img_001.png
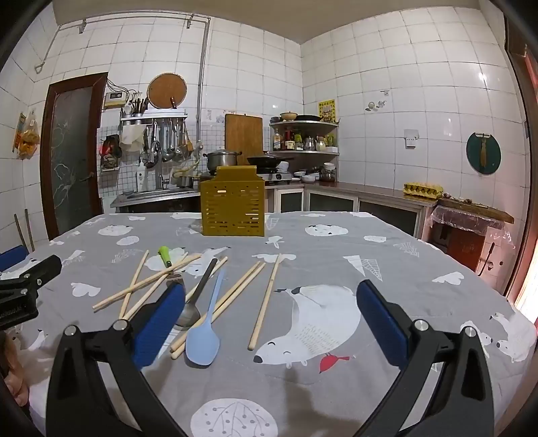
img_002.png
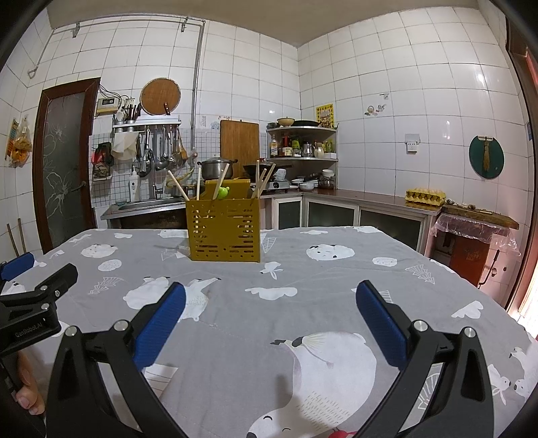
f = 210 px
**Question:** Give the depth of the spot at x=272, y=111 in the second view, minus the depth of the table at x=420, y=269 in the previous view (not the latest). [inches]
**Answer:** 70 inches.

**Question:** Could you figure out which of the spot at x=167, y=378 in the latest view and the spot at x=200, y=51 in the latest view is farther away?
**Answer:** The spot at x=200, y=51 in the latest view.

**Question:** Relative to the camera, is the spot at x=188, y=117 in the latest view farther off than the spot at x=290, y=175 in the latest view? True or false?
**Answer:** False.

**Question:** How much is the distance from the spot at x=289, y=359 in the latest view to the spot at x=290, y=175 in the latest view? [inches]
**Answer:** Roughly 87 inches.

